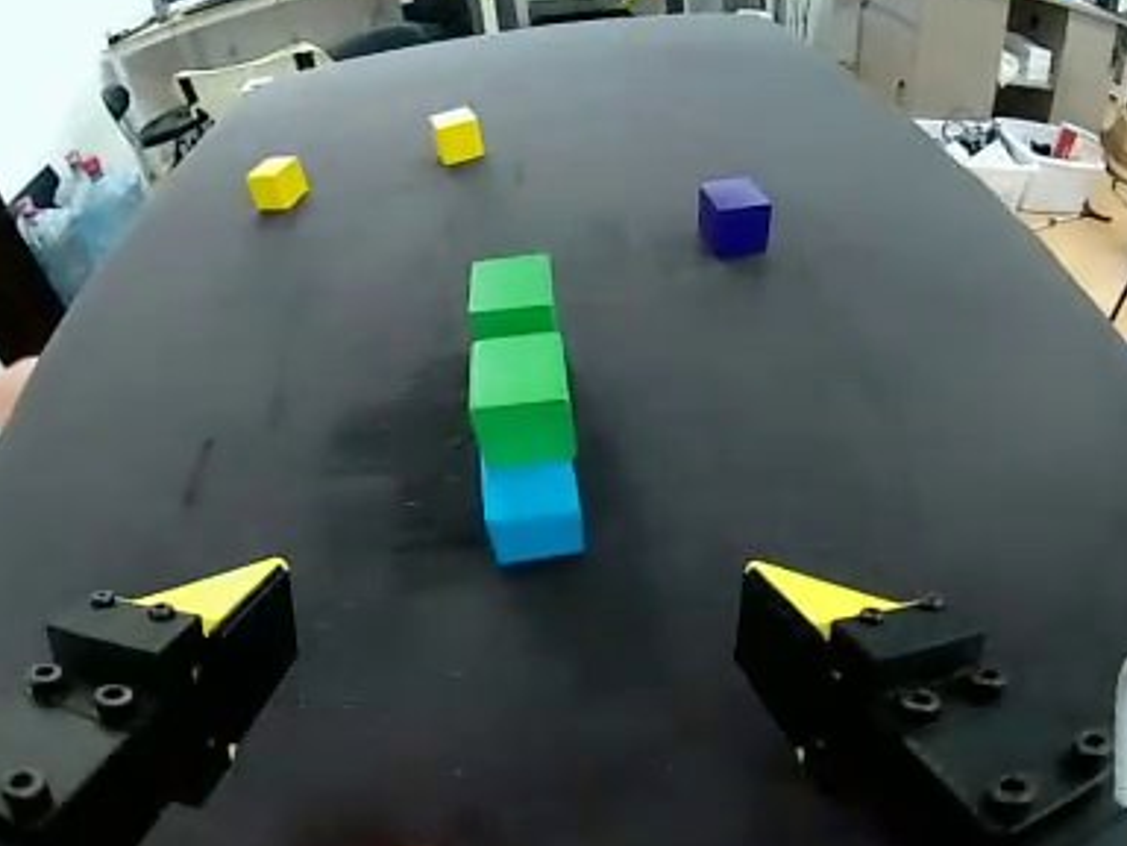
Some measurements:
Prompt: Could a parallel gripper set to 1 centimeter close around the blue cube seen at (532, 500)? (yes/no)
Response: No

